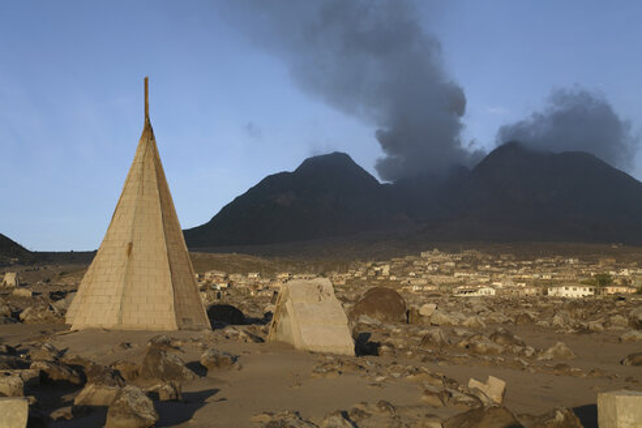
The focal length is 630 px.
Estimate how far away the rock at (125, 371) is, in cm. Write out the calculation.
Endpoints: (110, 366), (139, 366)
Physical size ≈ 38.7 cm
Size in pixels = 139 − 110 = 29 px
Distance = focal length × physical size ÷ size in pixels = 630 × 38.7 ÷ 29 = 840.7 cm
